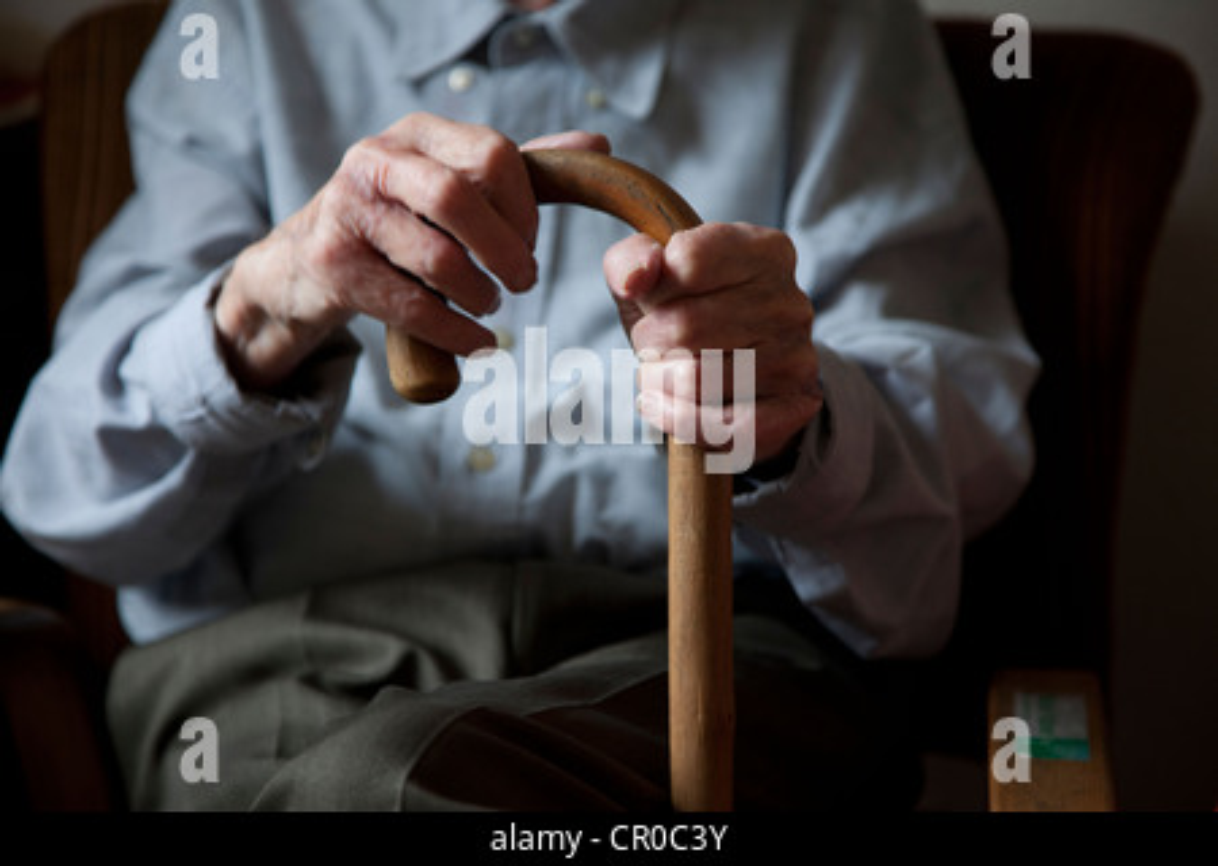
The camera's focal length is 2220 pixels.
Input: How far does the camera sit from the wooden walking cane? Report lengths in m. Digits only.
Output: 1.041
